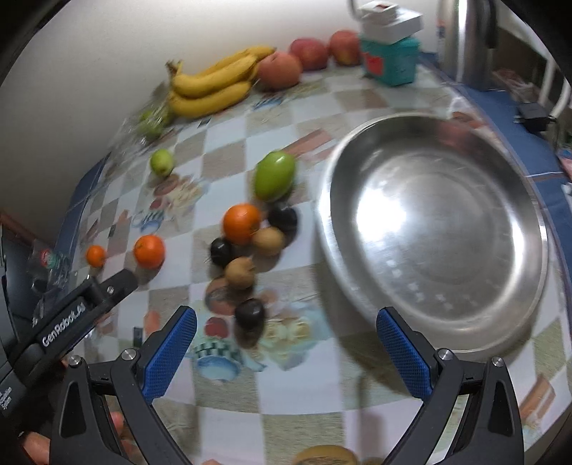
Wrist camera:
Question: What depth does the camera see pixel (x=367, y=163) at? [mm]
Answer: I'd estimate 193 mm.

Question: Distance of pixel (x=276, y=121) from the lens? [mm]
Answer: The depth is 263 mm.

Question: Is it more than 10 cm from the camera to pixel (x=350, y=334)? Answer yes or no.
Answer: yes

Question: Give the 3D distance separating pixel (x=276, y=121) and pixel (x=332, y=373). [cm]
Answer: Straight line: 29.4 cm.

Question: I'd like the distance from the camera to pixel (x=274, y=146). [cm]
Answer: Depth: 24.5 cm.

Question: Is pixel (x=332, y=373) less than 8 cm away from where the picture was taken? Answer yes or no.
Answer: no

